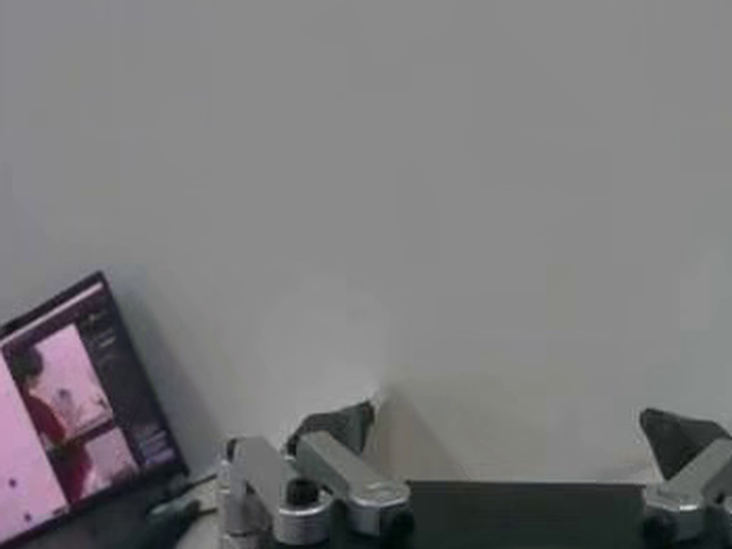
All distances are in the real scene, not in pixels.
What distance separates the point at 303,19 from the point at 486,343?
1.265 ft

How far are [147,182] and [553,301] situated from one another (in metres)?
0.47

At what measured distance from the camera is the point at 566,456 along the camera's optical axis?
0.73 m

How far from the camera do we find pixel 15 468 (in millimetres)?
931

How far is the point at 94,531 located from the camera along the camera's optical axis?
2.755ft

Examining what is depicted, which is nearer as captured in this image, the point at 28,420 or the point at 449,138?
the point at 449,138

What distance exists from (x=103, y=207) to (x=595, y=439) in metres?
0.62

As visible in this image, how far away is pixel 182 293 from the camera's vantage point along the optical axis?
0.84 metres

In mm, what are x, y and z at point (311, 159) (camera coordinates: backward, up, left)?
(-746, 122, 54)

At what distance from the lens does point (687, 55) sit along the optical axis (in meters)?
0.59

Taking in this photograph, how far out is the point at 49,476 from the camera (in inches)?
35.88

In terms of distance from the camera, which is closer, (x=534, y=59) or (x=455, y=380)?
(x=534, y=59)

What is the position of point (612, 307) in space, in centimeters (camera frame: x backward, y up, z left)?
(-67.6, -3.5, -25.3)

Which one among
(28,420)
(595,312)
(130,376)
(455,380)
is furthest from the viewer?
(28,420)

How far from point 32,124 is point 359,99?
1.299 feet

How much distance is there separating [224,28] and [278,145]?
13.2 centimetres

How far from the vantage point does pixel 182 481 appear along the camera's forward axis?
83.2 centimetres

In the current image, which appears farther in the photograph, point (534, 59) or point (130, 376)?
point (130, 376)

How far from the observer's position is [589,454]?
0.72 meters

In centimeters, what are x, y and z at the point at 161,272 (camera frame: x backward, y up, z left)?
(-84.4, 0.4, 23.1)

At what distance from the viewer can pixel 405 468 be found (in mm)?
801

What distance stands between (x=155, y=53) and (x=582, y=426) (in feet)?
2.00

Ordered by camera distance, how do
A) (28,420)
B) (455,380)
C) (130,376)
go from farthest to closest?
(28,420), (130,376), (455,380)
